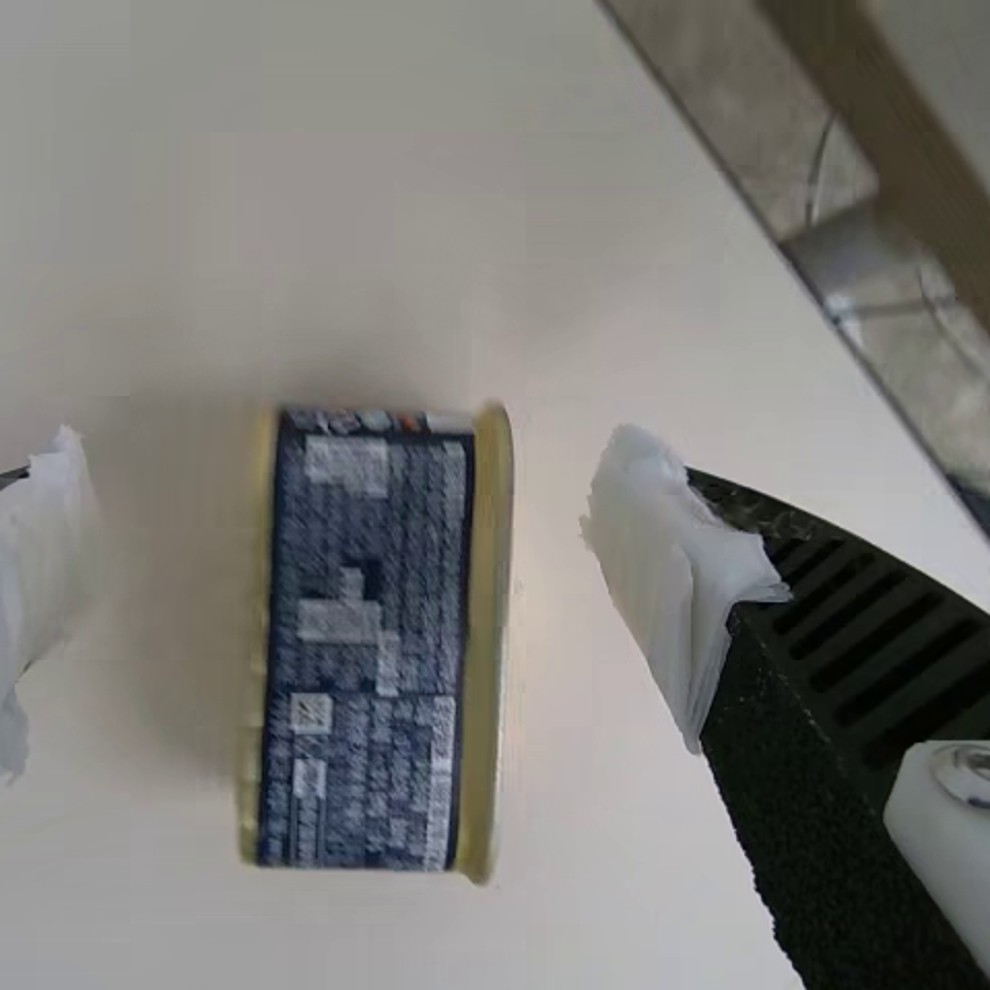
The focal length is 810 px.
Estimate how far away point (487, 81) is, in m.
0.215
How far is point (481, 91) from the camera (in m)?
0.215
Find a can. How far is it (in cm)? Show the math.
Pixel: (386, 506)
Endpoints: (364, 867), (387, 410)
Span in pixels = sqrt((387 - 364)**2 + (867 - 410)**2) = 458 px
Real span ~ 8.4 cm
Distance from the camera = focal length * real span / span in pixels = 810 * 8.4 / 458 = 14.9 cm
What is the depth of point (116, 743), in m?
0.205
